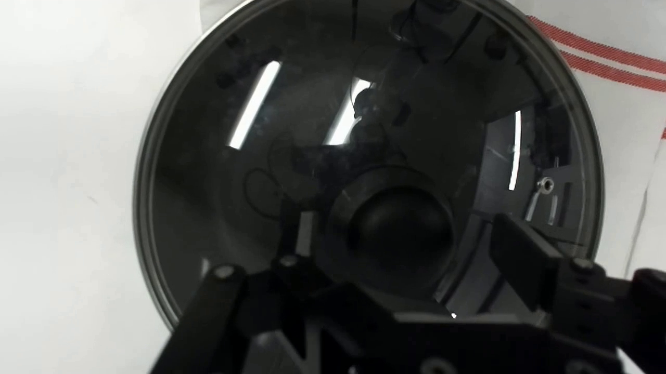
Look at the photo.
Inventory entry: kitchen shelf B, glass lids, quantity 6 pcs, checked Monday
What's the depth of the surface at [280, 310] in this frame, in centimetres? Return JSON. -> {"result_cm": 11.4}
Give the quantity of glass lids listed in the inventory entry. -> 6 pcs
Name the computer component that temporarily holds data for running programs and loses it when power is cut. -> RAM
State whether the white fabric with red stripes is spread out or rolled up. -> spread out
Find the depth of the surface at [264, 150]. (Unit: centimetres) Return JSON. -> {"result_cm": 29.0}
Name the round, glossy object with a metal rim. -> a glass pot lid
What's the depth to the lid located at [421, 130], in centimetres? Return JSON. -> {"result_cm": 29.5}
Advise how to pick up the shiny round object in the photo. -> Grip it by the black knob at its centre and lift it straight up.
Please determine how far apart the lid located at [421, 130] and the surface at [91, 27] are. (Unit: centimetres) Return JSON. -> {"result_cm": 26.7}
